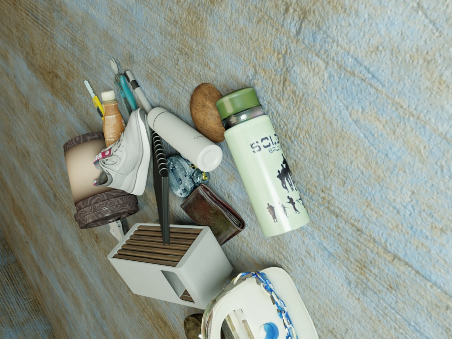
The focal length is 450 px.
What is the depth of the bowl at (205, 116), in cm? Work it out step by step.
Opposite edges: (207, 82), (212, 141)
True size across the line of sight ≈ 10.9 cm
Size in pixels = √((212 − 207)² + (141 − 82)²) = 59 px
Distance = focal length × true size ÷ size in pixels = 450 × 10.9 ÷ 59 = 83.1 cm
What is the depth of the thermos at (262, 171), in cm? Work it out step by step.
Opposite edges: (234, 91), (289, 231)
True size across the line of sight ≈ 24.0 cm
Size in pixels = √((289 − 234)² + (231 − 91)²) = 150 px
Distance = focal length × true size ÷ size in pixels = 450 × 24.0 ÷ 150 = 72.0 cm
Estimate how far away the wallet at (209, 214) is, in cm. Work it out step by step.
Opposite edges: (190, 194), (236, 235)
True size across the line of sight ≈ 12.2 cm
Size in pixels = √((236 − 190)² + (235 − 194)²) = 62 px
Distance = focal length × true size ÷ size in pixels = 450 × 12.2 ÷ 62 = 88.5 cm
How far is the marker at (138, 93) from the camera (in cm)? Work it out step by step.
Opposite edges: (125, 70), (150, 111)
True size across the line of sight ≈ 10.6 cm
Size in pixels = √((150 − 125)² + (111 − 70)²) = 48 px
Distance = focal length × true size ÷ size in pixels = 450 × 10.6 ÷ 48 = 99.4 cm
